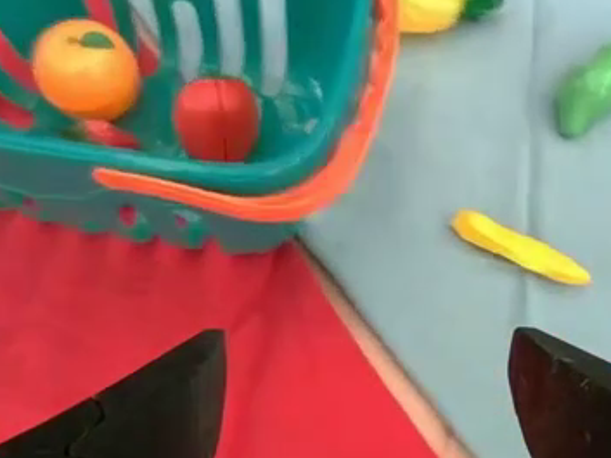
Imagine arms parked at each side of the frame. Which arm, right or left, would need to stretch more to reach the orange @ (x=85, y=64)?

right

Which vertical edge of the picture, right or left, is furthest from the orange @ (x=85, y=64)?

right

